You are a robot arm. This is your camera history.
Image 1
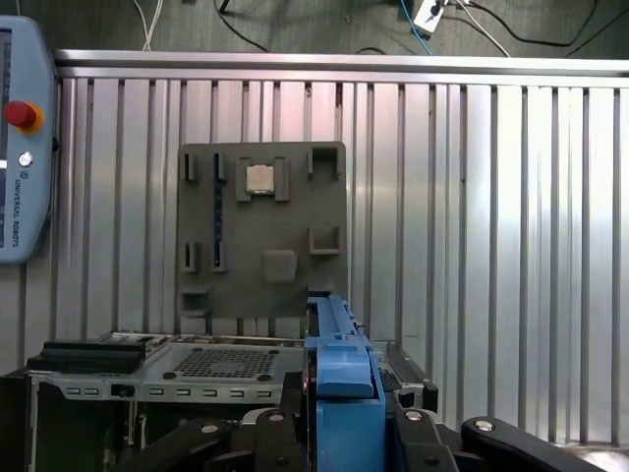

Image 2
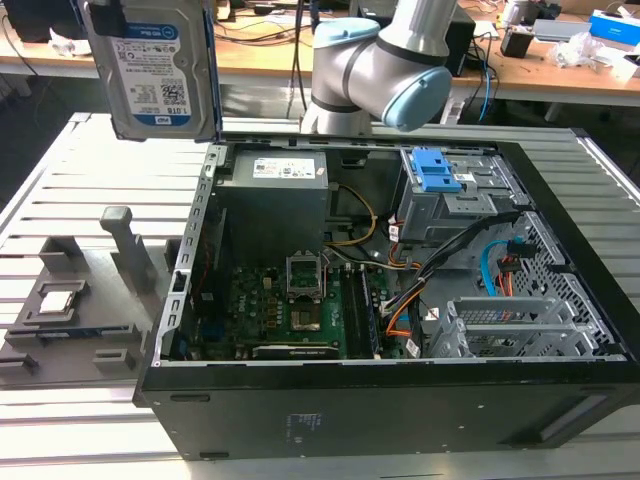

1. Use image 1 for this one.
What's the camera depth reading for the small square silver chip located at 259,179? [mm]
474
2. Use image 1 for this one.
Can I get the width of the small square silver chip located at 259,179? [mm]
33
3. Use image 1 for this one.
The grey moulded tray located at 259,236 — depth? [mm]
484
